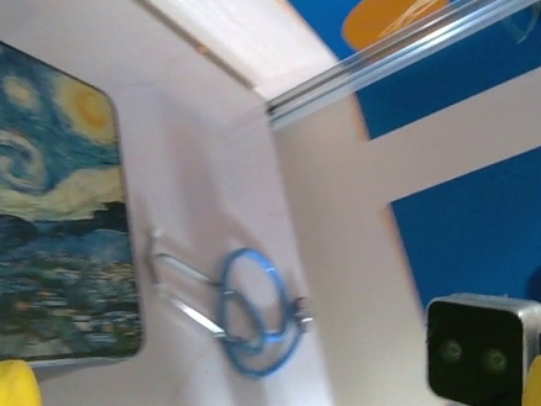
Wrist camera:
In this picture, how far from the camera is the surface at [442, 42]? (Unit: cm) 76.0 centimeters
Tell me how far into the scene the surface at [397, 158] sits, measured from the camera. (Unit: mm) 761 millimeters
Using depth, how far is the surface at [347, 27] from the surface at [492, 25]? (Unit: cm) 22.0 centimeters
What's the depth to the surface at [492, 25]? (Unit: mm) 733 millimeters
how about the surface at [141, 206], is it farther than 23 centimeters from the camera yes
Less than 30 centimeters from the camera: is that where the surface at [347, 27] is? no
